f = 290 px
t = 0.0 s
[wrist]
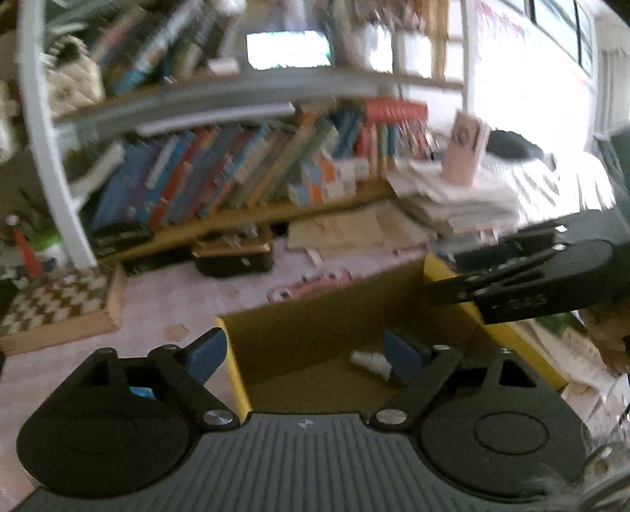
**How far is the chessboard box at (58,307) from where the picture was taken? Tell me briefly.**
35.3 cm or so.

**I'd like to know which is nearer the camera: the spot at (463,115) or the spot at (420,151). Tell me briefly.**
Pretty sure it's the spot at (463,115).

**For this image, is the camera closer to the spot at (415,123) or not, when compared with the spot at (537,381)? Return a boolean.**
false

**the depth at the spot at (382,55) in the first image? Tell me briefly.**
It's roughly 47.0 cm from the lens.

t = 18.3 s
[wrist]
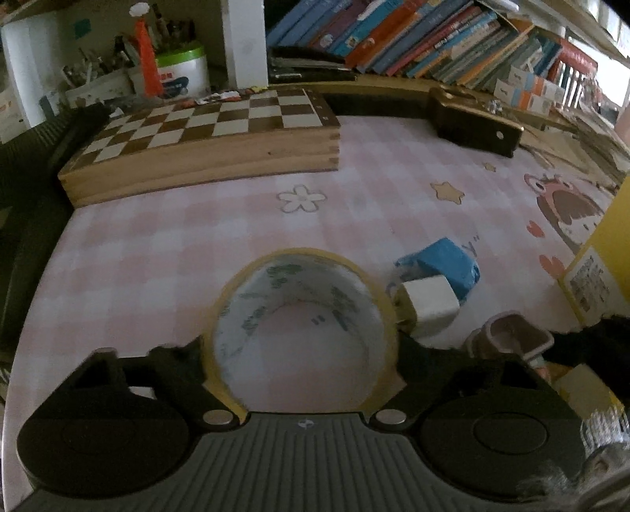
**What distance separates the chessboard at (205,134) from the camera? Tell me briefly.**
Depth: 22.7 cm.

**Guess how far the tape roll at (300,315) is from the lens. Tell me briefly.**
That's 16.8 cm.

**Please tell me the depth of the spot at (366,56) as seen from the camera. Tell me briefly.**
The spot at (366,56) sits about 36.8 cm away.

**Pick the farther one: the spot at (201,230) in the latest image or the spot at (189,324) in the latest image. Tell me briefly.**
The more distant is the spot at (201,230) in the latest image.

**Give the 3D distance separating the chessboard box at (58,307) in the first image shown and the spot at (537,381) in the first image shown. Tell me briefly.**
Approximately 55.6 cm.

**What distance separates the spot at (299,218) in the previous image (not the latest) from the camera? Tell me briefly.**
The depth is 61.5 cm.

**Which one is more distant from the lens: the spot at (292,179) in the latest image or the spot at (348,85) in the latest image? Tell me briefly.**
It's the spot at (348,85) in the latest image.

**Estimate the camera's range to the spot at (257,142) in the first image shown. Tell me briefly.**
About 55.6 cm.

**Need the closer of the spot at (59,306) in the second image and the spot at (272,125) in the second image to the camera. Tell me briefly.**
The spot at (59,306) in the second image.

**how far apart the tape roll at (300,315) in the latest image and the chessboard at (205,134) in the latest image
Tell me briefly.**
Approximately 17.3 cm.

